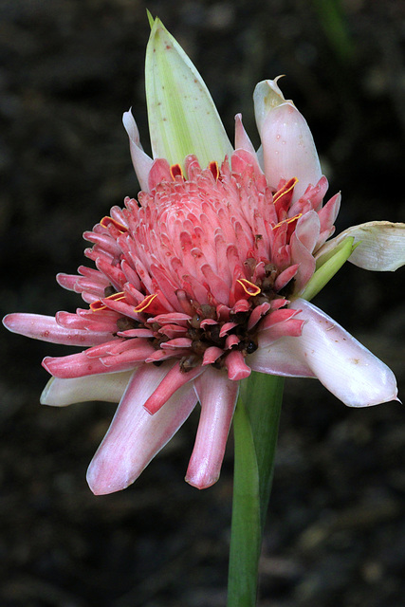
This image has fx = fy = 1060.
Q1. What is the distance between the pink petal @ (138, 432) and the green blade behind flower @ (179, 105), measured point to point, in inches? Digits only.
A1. 4.8

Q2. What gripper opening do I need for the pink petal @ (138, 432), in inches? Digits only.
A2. 0.7

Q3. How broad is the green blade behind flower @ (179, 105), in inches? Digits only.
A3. 0.9

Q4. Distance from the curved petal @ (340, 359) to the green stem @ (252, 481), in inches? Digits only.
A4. 2.1

